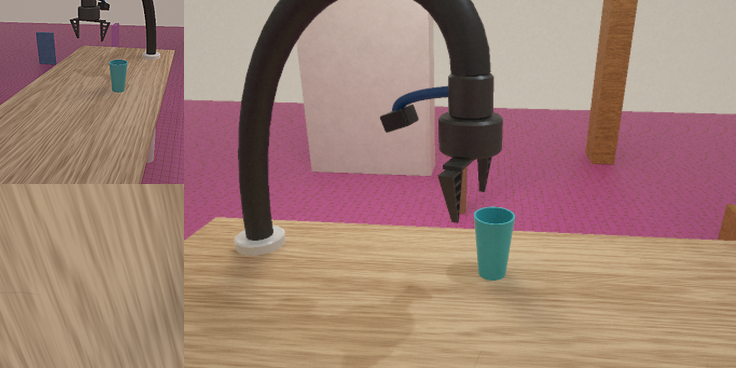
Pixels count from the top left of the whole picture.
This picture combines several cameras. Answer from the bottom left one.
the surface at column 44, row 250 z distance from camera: 30 cm
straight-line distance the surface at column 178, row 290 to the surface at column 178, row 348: 6 cm
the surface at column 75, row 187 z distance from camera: 27 cm
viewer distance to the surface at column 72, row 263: 30 cm
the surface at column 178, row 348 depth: 33 cm
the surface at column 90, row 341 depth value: 33 cm
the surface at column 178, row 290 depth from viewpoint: 31 cm
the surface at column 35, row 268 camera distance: 30 cm
